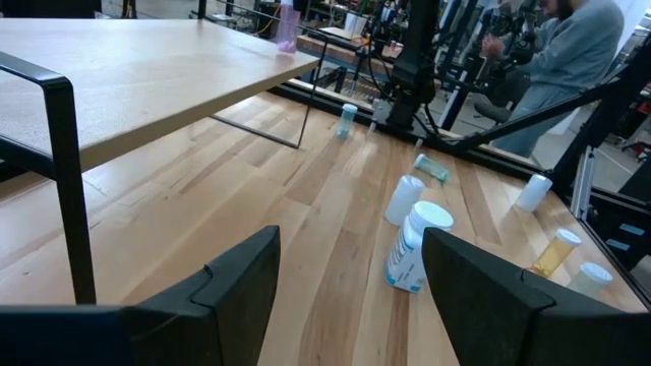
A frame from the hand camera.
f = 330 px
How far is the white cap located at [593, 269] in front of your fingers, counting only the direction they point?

Around 0.199 m.

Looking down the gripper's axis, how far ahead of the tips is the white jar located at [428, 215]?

Around 0.183 m.

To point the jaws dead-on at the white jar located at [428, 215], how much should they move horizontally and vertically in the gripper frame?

0.083 m to the right / 0.075 m down.

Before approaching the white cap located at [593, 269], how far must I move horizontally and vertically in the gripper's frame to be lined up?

0.271 m to the right / 0.147 m down.

